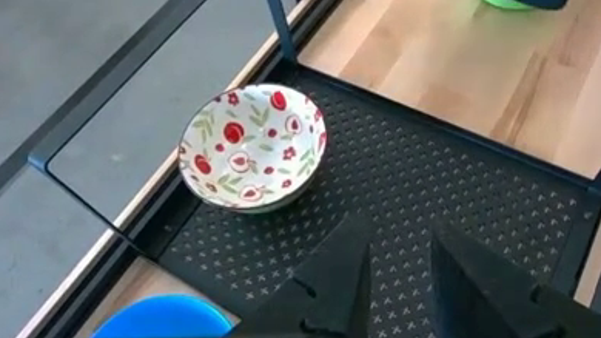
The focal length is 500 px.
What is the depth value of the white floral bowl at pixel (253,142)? around 44.7 cm
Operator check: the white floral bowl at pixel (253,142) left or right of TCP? left
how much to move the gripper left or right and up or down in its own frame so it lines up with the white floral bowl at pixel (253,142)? 10.5 cm to the left / 8.8 cm down
